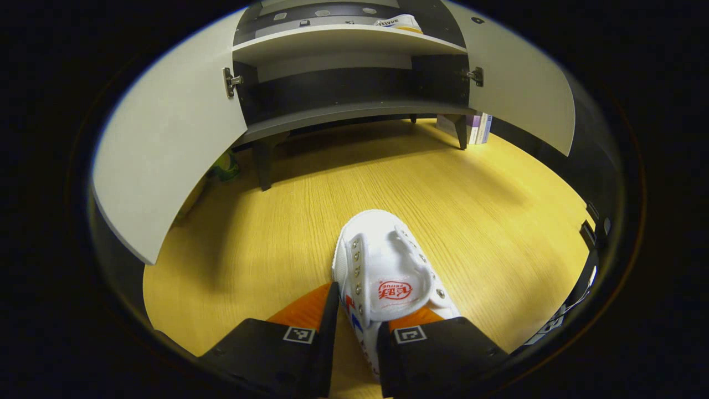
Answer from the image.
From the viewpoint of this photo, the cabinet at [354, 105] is 271 mm away.
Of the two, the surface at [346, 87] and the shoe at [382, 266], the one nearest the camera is the shoe at [382, 266].
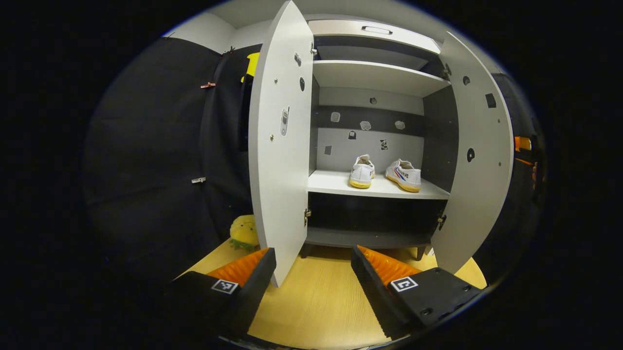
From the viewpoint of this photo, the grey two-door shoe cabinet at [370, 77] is 450 mm away.
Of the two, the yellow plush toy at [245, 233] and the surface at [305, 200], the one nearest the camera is the surface at [305, 200].
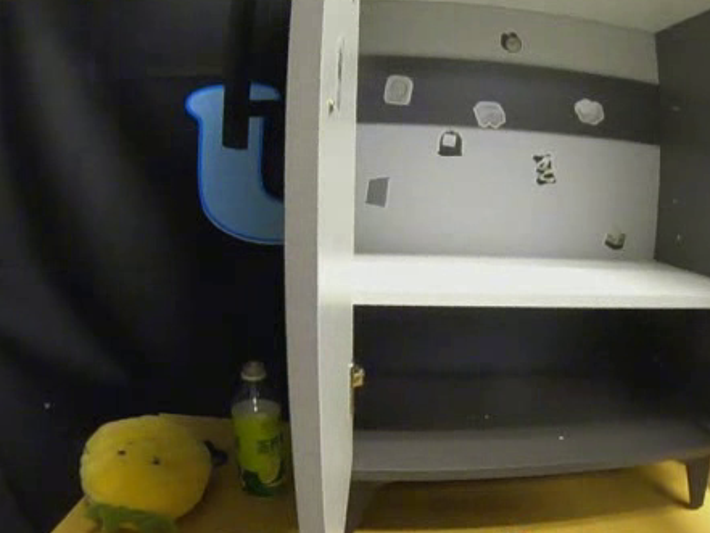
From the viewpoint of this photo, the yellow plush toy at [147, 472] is 539 mm away.
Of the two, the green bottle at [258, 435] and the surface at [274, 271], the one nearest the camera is the green bottle at [258, 435].
